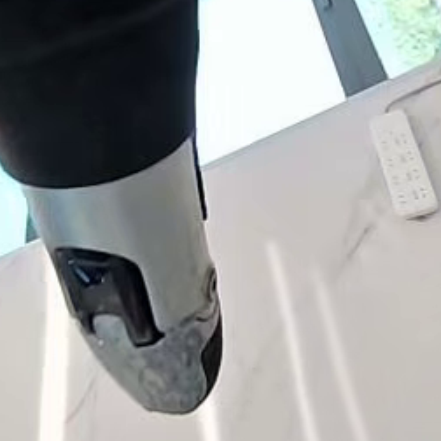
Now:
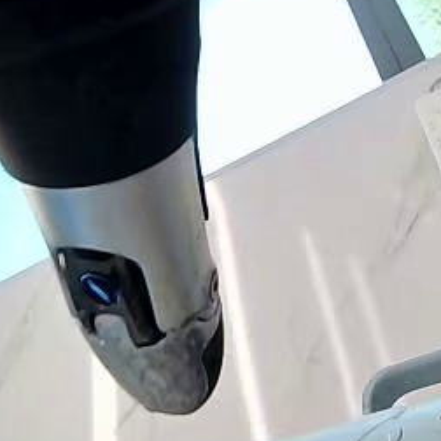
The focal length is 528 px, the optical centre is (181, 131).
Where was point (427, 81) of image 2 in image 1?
[384, 102]
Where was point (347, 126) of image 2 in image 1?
[307, 141]
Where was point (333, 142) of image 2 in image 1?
[292, 156]
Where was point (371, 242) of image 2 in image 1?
[322, 256]
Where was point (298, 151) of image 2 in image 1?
[258, 163]
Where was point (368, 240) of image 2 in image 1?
[319, 254]
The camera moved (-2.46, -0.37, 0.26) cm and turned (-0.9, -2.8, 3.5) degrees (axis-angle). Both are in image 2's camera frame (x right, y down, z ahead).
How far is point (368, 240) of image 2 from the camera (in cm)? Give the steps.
Match in image 1: (319, 254)
Lens distortion: small
Corrected for the turn = (319, 254) rotated by (0.9, 2.8, -3.5) degrees = (354, 237)
Shift in x = 354 - 368 = -14 px
Pixels from centre = 354 - 181 = 173 px
Depth = (focal length * move right - pixels from centre * move ahead) / shift = (528 * (-2.46) - 173 * 0.26) / (-14) = (-1298.88 - 44.98) / (-14) = -1343.86 / (-14) = 96.0 cm
